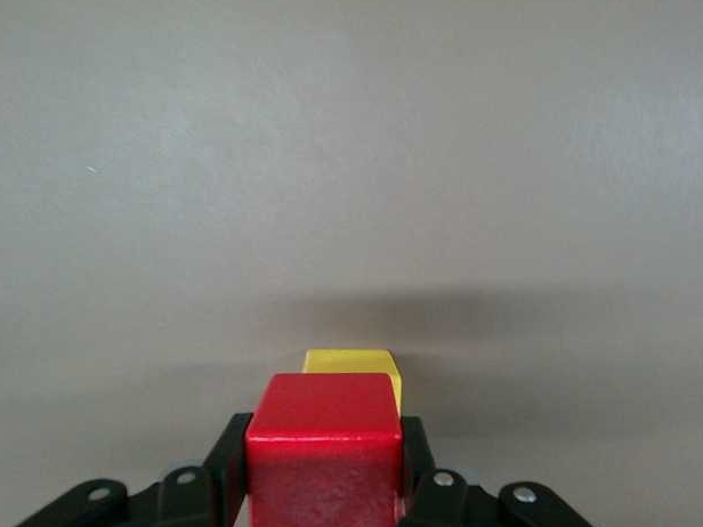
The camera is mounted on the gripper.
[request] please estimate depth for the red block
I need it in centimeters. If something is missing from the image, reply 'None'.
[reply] ~13.9 centimetres
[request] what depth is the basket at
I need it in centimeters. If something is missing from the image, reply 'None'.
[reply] None
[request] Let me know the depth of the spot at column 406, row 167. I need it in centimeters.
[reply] ~25.2 centimetres
